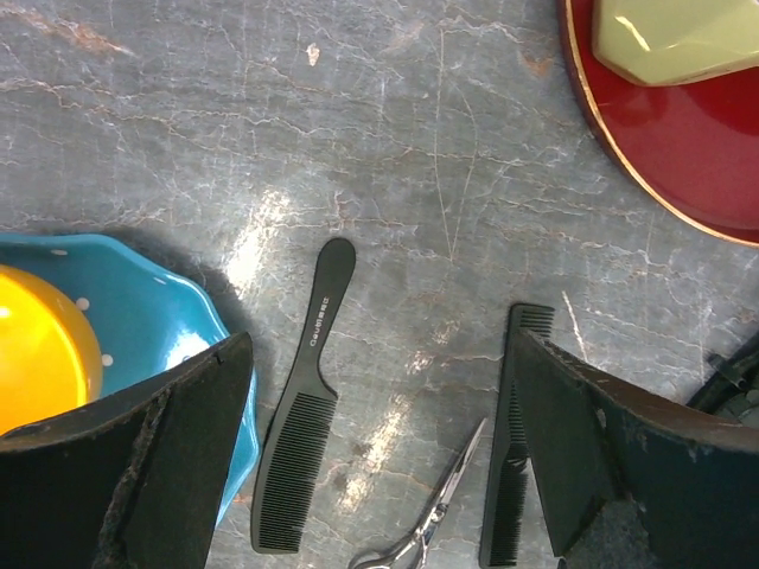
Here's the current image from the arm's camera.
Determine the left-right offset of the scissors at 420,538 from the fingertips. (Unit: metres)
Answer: 0.024 to the right
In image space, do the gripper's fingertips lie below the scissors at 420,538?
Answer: no
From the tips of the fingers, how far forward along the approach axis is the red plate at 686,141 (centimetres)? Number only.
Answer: 16.2
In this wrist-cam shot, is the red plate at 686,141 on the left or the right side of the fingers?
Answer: right
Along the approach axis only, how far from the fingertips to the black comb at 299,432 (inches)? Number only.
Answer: 1.2
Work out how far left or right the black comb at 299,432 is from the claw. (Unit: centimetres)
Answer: 5.1 to the left
